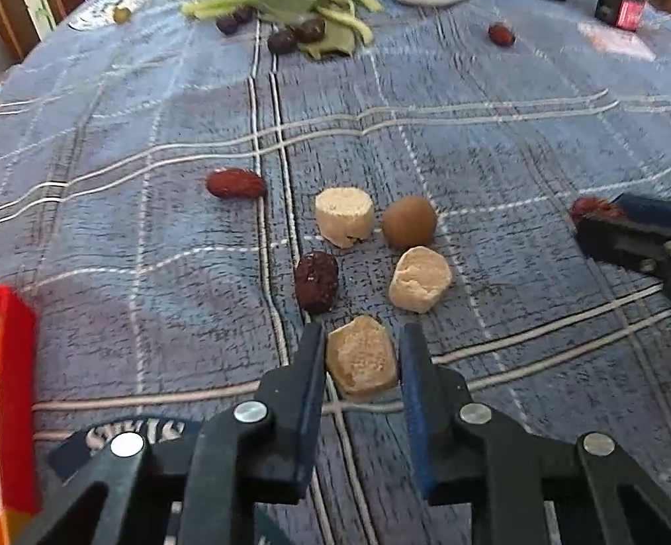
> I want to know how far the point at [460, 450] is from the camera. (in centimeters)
About 7 centimetres
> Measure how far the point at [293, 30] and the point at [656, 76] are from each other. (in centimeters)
About 34 centimetres
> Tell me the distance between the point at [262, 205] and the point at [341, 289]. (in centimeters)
About 6 centimetres
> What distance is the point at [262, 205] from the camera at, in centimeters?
About 20 centimetres
